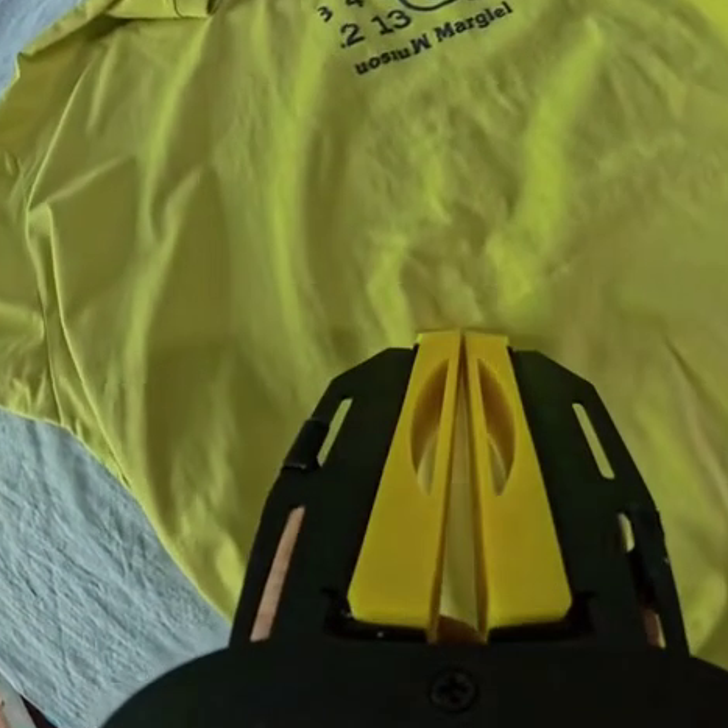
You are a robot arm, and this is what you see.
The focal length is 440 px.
How far away from the viewer does the spot at x=113, y=412 sit? Roughly is fine. Around 0.21 m.
Estimate the true distance between the spot at x=699, y=281 and the spot at x=113, y=412. Roughly is fine. roughly 0.30 m
Say the depth of the spot at x=243, y=309. Roughly is fine. Maybe 0.22 m.
Distance of the spot at x=153, y=158 relative to the spot at x=479, y=295? Roughly is fine. Looks like 0.22 m.
In terms of distance from the camera, does the spot at x=699, y=281 exceed the spot at x=153, y=158? Reply YES or NO. NO
Can you see whether the spot at x=83, y=242 or the spot at x=479, y=295 is farther from the camera? The spot at x=83, y=242, by depth.
Please report the distance between the lens and the spot at x=516, y=24. Roughly is fine. 0.20 m.
